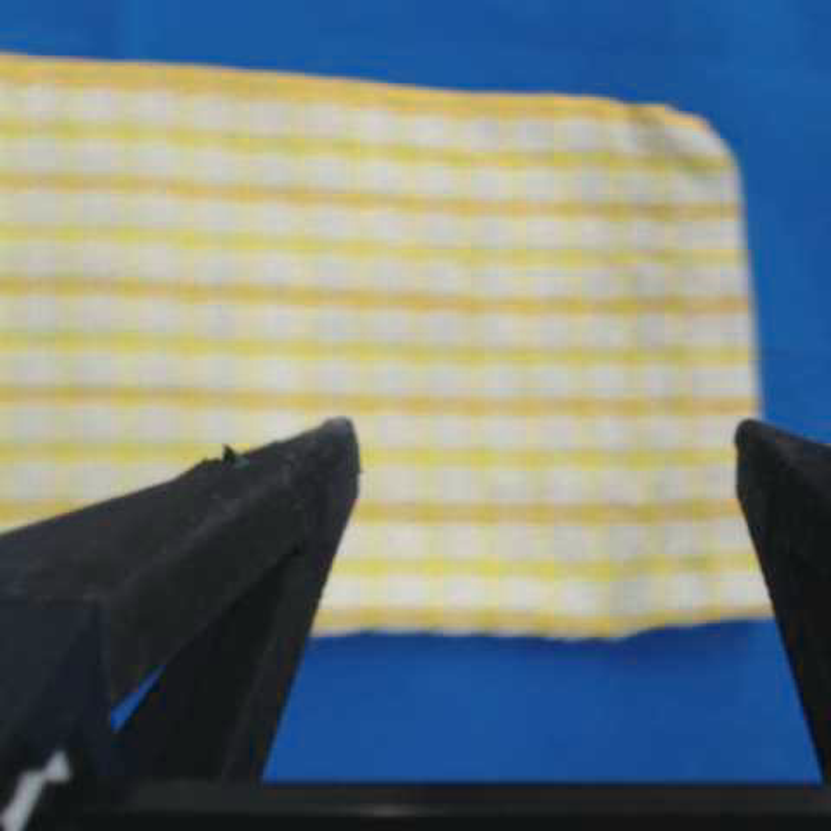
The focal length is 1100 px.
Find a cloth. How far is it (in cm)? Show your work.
Location: (248, 255)
Opposite edges: (377, 626), (389, 86)
Span in pixels = √((389 − 377)² + (626 − 86)²) = 540 px
Physical span ≈ 13.5 cm
Distance from the camera = focal length × physical span ÷ span in pixels = 1100 × 13.5 ÷ 540 = 27.5 cm
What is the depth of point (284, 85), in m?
0.276
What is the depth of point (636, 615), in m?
0.263
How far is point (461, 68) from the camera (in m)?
0.289
